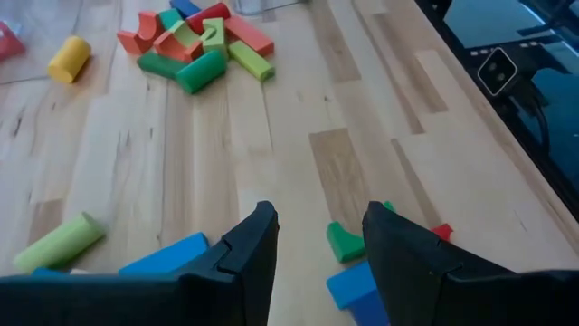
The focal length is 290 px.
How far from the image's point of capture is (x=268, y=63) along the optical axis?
15.03 inches

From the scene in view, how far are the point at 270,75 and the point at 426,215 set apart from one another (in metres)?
0.253

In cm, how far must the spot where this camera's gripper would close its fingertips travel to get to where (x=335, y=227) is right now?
16.4

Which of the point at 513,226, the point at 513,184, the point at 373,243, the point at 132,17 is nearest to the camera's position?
the point at 373,243

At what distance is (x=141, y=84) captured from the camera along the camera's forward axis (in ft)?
1.272

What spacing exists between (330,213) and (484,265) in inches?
9.09

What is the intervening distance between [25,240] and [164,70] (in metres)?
0.239

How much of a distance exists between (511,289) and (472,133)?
13.79 inches

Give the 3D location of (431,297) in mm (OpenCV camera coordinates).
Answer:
(30, 28, 61)

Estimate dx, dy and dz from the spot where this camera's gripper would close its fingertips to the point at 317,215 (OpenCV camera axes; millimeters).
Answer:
(14, 30, 179)

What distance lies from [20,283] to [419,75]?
16.91 inches

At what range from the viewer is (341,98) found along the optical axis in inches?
14.56

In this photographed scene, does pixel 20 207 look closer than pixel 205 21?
Yes

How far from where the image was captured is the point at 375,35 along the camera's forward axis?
434mm

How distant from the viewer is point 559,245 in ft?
0.884

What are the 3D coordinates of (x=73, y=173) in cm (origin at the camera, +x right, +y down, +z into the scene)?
(-23.9, 0.8, 31.7)

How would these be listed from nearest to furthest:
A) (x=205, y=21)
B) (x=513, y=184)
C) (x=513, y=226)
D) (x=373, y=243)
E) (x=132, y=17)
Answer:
(x=373, y=243) < (x=513, y=226) < (x=513, y=184) < (x=205, y=21) < (x=132, y=17)

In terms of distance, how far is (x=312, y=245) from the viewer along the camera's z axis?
0.273 meters

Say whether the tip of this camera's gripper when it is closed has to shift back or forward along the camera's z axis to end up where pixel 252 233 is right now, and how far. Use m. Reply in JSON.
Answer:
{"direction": "back", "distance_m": 0.032}

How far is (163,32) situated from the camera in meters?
0.440

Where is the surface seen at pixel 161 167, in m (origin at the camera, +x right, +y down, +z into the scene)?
(-0.143, 0.003, 0.320)

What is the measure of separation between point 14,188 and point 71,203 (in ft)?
0.229

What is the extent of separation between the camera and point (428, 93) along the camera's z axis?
371 millimetres

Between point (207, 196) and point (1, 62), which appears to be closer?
point (207, 196)

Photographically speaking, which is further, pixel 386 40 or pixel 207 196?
pixel 386 40

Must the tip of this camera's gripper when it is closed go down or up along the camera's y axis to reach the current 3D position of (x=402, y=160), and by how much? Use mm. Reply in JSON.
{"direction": "up", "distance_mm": 24}

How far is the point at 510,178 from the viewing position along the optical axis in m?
0.307
